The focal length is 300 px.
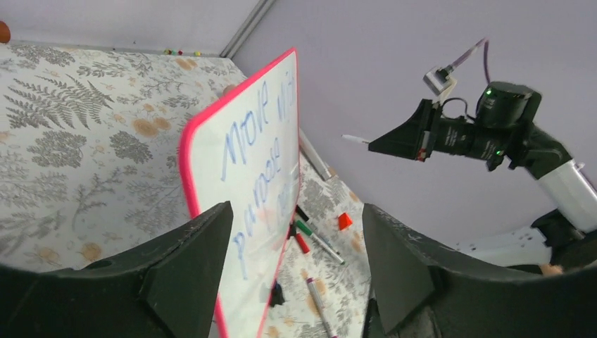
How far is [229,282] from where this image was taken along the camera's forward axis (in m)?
0.270

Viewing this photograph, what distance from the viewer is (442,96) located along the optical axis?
487 mm

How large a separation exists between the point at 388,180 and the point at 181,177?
841 mm

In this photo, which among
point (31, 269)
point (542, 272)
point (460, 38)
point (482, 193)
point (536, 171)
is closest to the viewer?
point (31, 269)

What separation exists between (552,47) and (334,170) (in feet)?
2.087

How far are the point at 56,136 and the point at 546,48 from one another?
100.5 cm

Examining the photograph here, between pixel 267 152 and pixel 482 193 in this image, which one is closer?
pixel 267 152

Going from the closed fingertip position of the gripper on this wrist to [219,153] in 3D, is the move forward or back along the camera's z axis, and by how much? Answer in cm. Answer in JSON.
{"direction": "forward", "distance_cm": 8.1}

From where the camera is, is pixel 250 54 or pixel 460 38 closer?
pixel 460 38

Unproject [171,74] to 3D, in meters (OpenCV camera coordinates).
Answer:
(-0.282, -0.215, 0.659)

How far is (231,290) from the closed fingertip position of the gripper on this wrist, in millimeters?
168

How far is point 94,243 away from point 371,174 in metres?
0.777

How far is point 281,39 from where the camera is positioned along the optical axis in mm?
912

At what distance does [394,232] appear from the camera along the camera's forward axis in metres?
0.102

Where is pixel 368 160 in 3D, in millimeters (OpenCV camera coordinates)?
(214, -38, 946)

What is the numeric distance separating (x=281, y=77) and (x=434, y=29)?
577 millimetres

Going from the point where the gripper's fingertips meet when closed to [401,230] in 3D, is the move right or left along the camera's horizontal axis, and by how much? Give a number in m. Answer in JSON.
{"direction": "right", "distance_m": 0.037}

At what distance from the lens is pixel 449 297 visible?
0.204ft

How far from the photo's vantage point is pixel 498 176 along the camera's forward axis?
847 mm

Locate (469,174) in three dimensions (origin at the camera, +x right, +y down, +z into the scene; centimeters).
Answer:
(49.0, 0.8, 87.1)

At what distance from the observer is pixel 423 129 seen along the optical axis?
489mm

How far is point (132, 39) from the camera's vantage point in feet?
2.033

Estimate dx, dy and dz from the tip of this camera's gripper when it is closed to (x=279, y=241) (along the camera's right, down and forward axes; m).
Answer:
(-0.031, 0.090, 0.325)

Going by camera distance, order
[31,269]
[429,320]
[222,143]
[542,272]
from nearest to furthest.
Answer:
[429,320] → [222,143] → [31,269] → [542,272]

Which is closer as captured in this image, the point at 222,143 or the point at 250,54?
the point at 222,143

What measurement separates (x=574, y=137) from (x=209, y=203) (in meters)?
0.951

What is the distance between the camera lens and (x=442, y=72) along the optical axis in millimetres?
481
